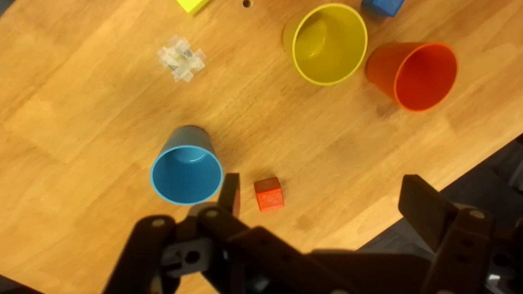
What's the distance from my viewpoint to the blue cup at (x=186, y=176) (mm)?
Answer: About 386mm from the camera.
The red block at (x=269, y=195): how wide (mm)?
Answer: My estimate is 38mm.
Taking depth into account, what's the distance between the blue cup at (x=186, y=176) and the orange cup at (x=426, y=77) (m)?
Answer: Looks like 0.327m.
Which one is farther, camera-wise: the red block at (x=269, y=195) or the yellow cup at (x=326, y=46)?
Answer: It's the red block.
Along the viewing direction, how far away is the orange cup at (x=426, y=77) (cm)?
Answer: That's 37.4cm.
